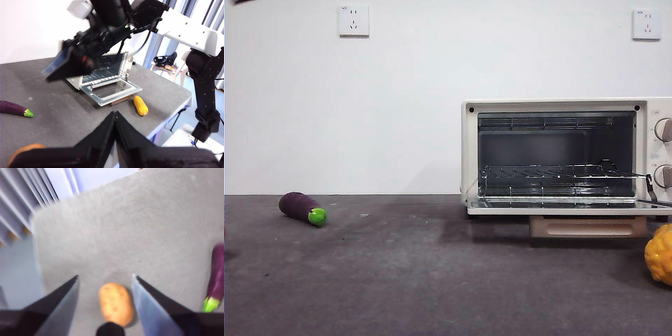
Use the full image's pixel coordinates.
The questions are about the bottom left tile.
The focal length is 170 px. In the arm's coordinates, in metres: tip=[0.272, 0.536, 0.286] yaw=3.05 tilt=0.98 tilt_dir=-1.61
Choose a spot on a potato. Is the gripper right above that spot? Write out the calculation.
Potato: pixel (116, 303)
Where the gripper would land: (116, 331)
Error right in the image ≈ 0.001 m
Error up in the image ≈ 0.043 m
Image right, in the arm's axes = (cos(yaw), sin(yaw)) = (cos(3.05), sin(3.05)) = (-0.996, 0.091)
Image up, in the arm's axes = (-sin(yaw), cos(yaw)) = (-0.091, -0.996)
Move = error right × image right + error up × image up = 0.001 × (-0.996, 0.091) + 0.043 × (-0.091, -0.996) = (-0.005, -0.043) m
Goal = tip + move = (0.272, 0.536) + (-0.005, -0.043) = (0.267, 0.493) m
Length of the move = √((-0.005)² + (-0.043)²) = 0.043 m
Lined up (within 0.02 m)? 0.043 ≥ 0.02, so no
